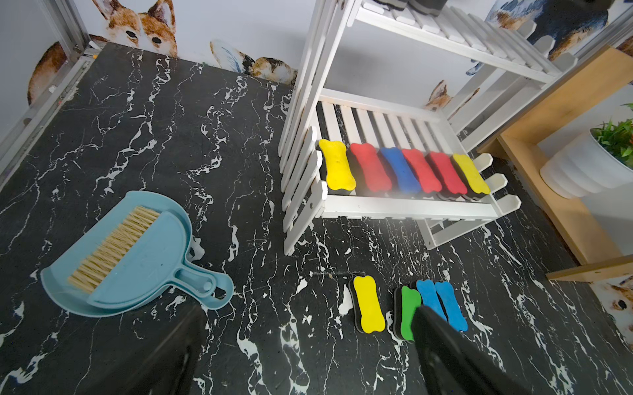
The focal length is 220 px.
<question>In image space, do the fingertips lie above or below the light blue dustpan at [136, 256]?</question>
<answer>In the photo, the fingertips are below the light blue dustpan at [136, 256].</answer>
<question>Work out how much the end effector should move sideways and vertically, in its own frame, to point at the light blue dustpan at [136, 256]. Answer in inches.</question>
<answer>It's 8.4 in to the left and 4.0 in down in the gripper's frame.</answer>
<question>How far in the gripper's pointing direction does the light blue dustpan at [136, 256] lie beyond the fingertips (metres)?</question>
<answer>0.149 m or so.</answer>
